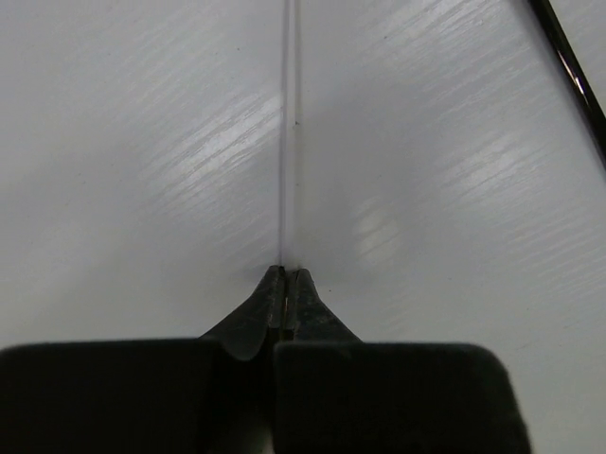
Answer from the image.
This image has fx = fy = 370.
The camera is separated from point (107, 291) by 154 mm.
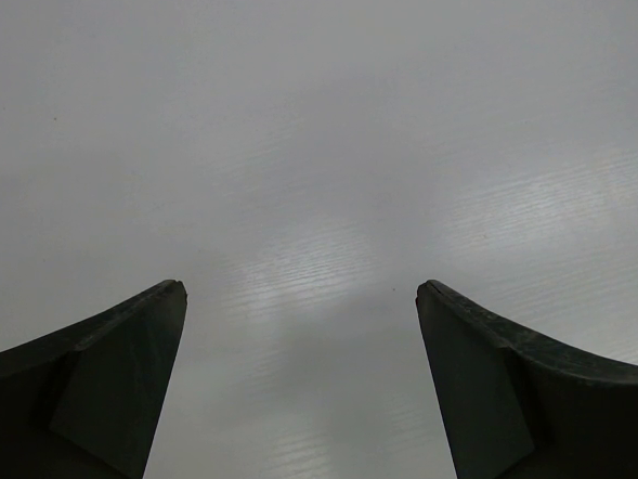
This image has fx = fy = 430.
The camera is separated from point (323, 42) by 295 mm.
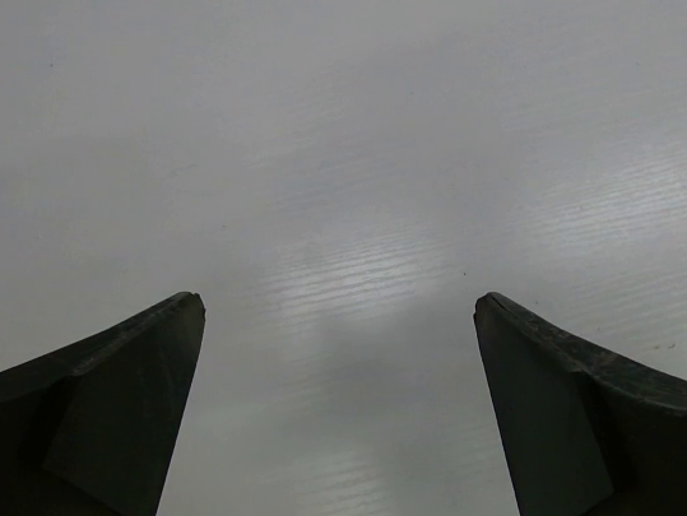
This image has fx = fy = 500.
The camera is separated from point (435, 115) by 260 mm.
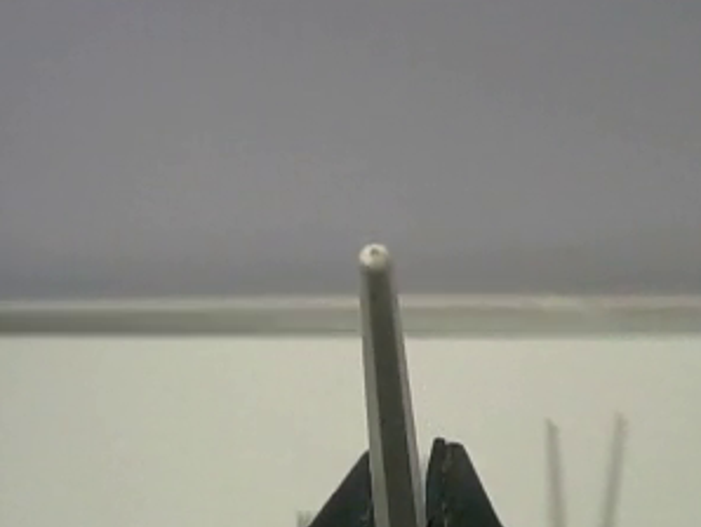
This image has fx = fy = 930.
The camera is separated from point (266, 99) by 649 mm.
